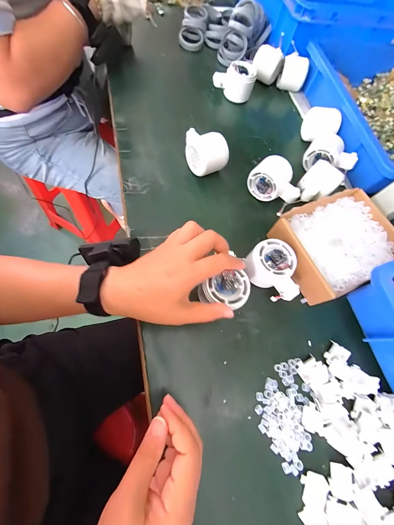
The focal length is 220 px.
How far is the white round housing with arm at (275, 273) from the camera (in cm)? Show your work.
Edge pixels: (273, 238), (273, 301)
Physical span ~ 8.8 cm
Apparent span = 301 - 238 = 63 px
Distance from the camera = focal length * physical span / apparent span = 220 * 8.8 / 63 = 30.7 cm
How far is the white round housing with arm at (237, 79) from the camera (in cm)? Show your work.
Edge pixels: (212, 78), (256, 78)
Physical span ~ 9.4 cm
Apparent span = 256 - 212 = 44 px
Distance from the camera = focal length * physical span / apparent span = 220 * 9.4 / 44 = 47.0 cm
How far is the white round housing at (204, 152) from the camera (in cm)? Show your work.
Edge pixels: (194, 129), (195, 175)
Physical span ~ 7.9 cm
Apparent span = sqrt((195 - 194)**2 + (175 - 129)**2) = 46 px
Distance from the camera = focal length * physical span / apparent span = 220 * 7.9 / 46 = 37.8 cm
